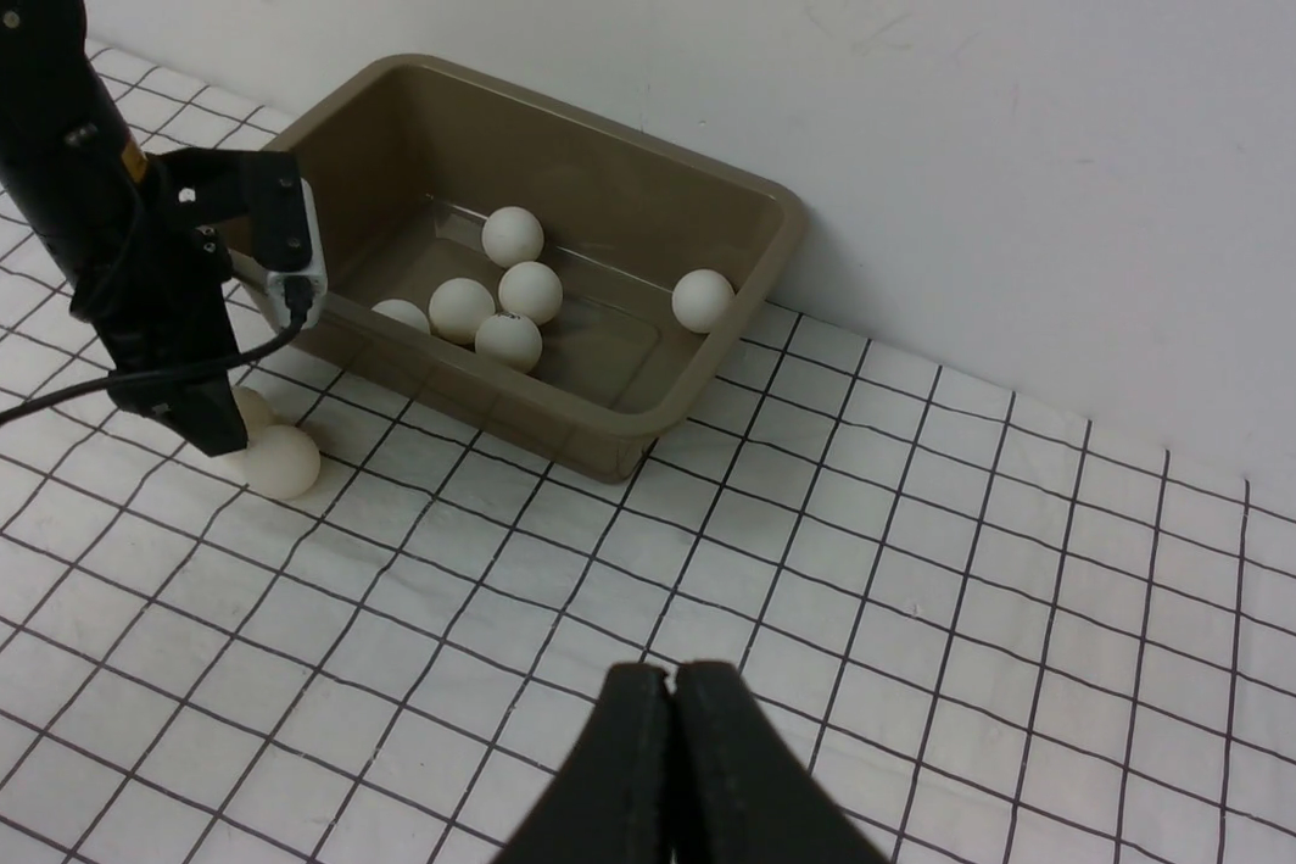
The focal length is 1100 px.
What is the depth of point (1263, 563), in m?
0.632
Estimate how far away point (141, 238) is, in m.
0.476
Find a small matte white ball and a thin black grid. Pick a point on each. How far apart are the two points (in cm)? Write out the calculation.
Small matte white ball: at (510, 233), depth ≈ 71.0 cm
Thin black grid: at (149, 71), depth ≈ 84.4 cm
Gap in the image plane ≈ 32.6 cm
Depth gap = 84.4 − 71.0 = 13.4 cm
Distance = √(gap in the image plane² + depth gap²) = √(32.6² + 13.4²) = 35.2 cm
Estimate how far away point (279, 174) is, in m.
0.507
